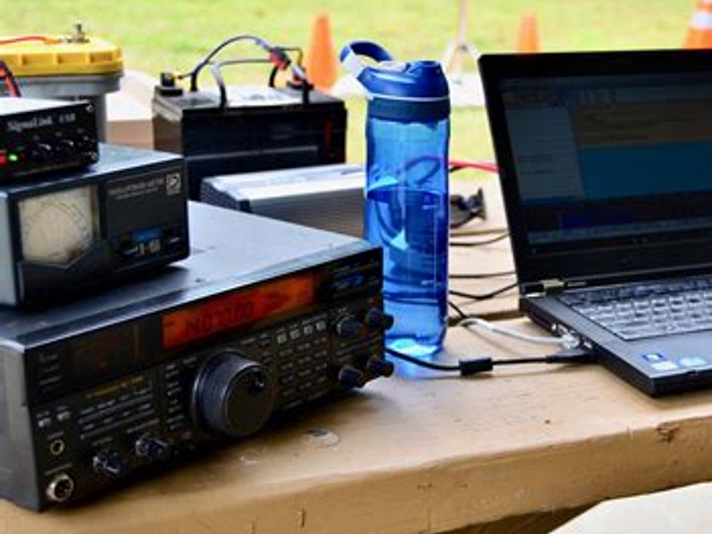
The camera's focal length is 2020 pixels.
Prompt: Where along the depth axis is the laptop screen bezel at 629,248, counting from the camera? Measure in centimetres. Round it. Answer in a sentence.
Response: The laptop screen bezel at 629,248 lies at roughly 184 centimetres from the camera.

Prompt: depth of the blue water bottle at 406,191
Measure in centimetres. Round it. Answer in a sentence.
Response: The blue water bottle at 406,191 sits 170 centimetres from the camera.

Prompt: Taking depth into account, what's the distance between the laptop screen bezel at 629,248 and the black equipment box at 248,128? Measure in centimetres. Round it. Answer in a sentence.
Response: A straight line from the laptop screen bezel at 629,248 to the black equipment box at 248,128 would be 40 centimetres long.

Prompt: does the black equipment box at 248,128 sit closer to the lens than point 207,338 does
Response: no

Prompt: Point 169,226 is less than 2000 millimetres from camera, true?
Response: yes

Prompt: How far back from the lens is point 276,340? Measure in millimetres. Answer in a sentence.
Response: The distance between the lens and point 276,340 is 1522 millimetres.

